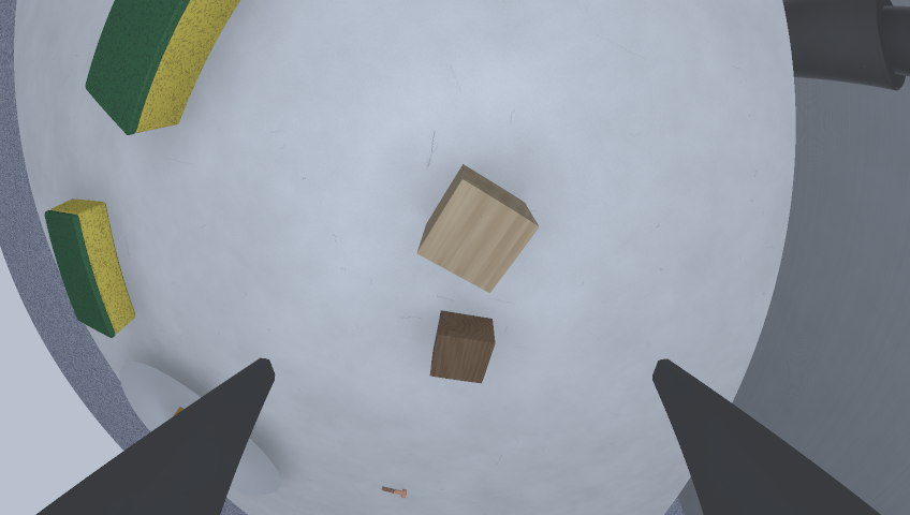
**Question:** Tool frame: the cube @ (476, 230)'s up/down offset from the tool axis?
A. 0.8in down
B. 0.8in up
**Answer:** B

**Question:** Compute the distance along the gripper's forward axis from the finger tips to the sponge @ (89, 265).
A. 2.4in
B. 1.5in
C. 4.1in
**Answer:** A

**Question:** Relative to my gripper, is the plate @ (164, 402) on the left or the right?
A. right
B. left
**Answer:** B

